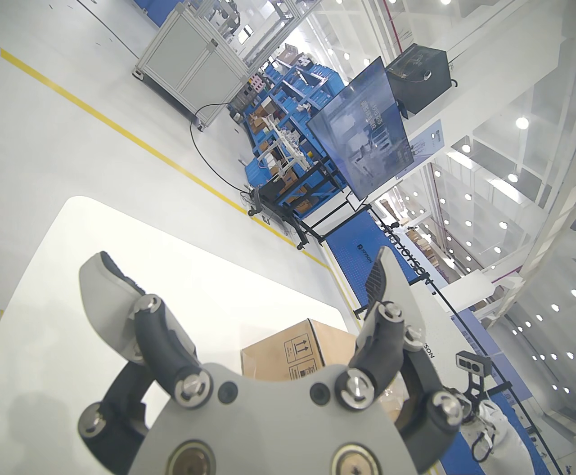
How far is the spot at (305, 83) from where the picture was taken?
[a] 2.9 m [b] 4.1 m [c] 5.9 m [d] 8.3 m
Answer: [b] 4.1 m
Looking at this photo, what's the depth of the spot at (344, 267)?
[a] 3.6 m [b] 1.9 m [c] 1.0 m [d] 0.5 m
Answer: [a] 3.6 m
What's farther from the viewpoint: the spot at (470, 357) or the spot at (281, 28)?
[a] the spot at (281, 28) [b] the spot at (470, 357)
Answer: [a] the spot at (281, 28)
